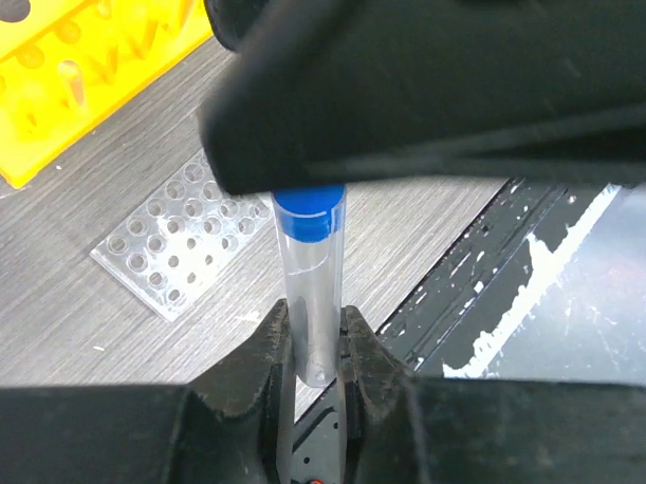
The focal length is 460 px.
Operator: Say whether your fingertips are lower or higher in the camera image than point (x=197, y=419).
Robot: In the camera image, the fingertips appear higher than point (x=197, y=419).
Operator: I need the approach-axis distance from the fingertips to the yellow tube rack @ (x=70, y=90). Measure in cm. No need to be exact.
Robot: 18 cm along the approach axis.
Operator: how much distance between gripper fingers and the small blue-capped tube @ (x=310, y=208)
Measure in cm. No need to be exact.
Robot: My estimate: 8 cm.
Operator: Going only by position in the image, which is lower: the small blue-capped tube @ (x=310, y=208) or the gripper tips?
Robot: The gripper tips are lower in the image.
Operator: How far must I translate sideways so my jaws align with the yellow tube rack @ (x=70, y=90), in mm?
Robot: Best guess: 153 mm left.
